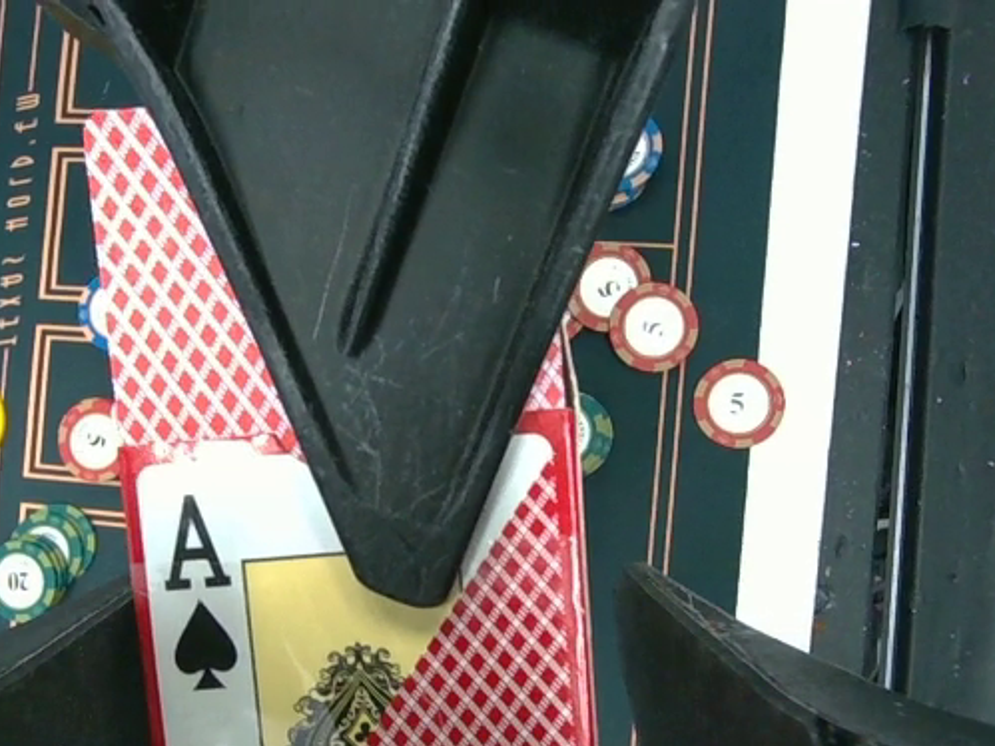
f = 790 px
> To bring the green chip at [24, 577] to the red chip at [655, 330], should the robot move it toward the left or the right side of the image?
right
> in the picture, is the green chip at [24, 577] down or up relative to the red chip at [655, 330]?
down
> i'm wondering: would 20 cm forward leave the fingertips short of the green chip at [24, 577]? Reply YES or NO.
NO
